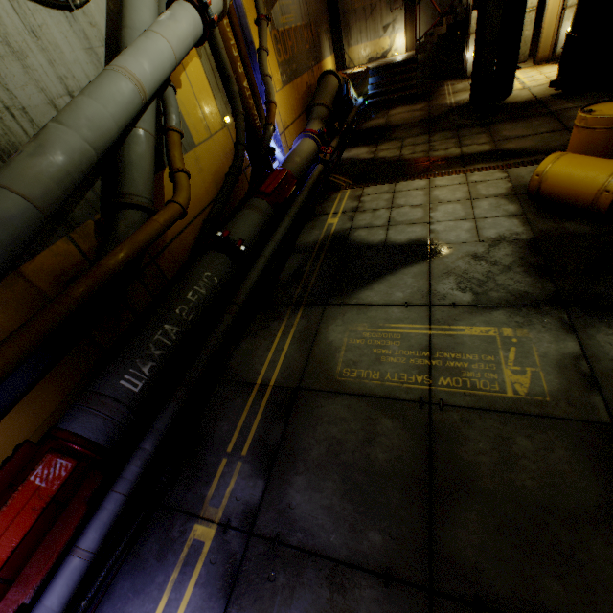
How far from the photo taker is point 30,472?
2.81 m

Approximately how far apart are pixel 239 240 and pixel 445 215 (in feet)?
12.6

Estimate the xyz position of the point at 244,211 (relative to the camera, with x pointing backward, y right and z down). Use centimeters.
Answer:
(-628, -127, -195)

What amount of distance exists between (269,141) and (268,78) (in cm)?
184

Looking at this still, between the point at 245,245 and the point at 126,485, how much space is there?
4.04 meters

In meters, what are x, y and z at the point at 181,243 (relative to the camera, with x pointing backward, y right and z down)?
(-5.96, -2.43, -1.22)

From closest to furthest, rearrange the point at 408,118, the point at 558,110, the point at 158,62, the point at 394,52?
the point at 158,62
the point at 558,110
the point at 408,118
the point at 394,52

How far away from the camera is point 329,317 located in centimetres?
454

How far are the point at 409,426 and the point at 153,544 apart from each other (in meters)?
2.70

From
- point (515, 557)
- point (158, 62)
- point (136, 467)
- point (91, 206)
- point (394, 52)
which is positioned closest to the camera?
point (515, 557)

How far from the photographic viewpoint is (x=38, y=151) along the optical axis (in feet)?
9.15

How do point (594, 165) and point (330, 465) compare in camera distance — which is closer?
point (330, 465)

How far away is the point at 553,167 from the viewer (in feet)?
15.5

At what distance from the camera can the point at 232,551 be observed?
2697 millimetres

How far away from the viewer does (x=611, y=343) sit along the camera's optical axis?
322 cm

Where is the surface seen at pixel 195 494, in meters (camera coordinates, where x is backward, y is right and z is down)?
(-3.13, -1.13, 1.92)

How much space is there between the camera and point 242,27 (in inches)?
323

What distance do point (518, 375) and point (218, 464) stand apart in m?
3.32

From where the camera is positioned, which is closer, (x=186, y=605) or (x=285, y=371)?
(x=186, y=605)

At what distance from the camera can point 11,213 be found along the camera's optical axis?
2.55 m

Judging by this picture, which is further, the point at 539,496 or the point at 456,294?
the point at 456,294

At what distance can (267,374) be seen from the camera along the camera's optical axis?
404 cm

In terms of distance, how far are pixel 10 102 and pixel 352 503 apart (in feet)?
18.5
